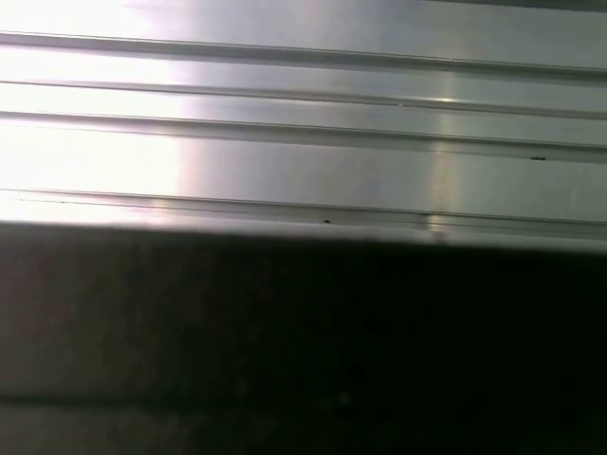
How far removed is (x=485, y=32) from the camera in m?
0.189

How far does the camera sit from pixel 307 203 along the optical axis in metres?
0.194

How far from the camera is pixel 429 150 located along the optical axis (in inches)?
7.69

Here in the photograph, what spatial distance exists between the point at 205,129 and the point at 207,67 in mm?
30

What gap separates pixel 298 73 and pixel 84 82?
109 mm

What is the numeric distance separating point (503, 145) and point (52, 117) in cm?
23.4

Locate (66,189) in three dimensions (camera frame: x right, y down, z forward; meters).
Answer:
(-0.121, -0.022, 0.193)

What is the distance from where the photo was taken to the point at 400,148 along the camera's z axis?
195 millimetres

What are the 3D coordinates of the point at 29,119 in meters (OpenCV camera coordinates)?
(-0.139, -0.057, 0.191)

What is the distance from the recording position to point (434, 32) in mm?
189

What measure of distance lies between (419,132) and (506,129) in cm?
4.6

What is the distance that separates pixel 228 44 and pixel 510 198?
16.5 centimetres

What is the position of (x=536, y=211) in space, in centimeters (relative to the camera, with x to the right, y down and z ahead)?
(12.2, -1.0, 19.4)

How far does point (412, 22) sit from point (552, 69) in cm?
7.6

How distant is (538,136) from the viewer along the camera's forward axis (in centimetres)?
19.4

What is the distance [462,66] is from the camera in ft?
0.623

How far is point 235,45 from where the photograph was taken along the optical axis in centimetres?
18.7

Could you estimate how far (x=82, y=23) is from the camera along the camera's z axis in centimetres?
18.7
